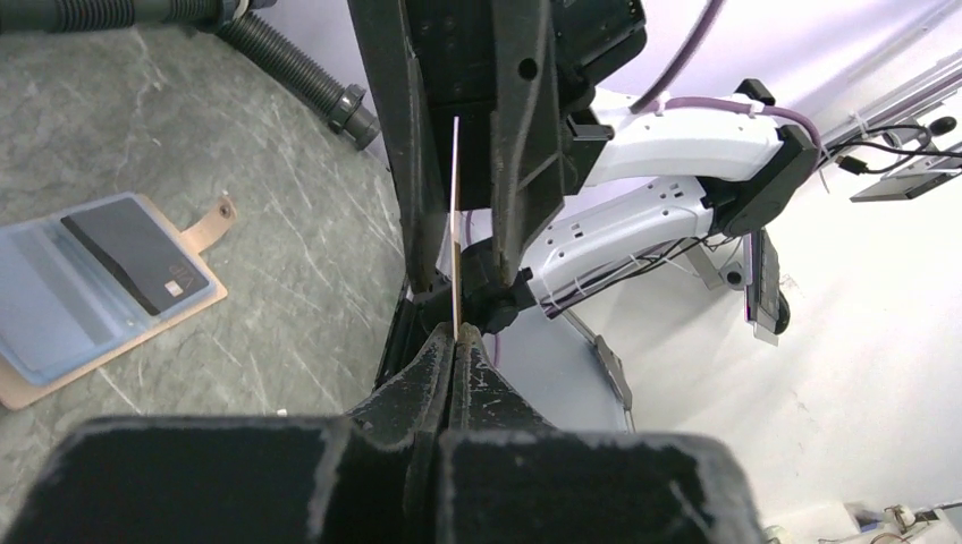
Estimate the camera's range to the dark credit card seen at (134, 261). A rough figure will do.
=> The dark credit card seen at (134, 261) sits about 0.34 metres away.
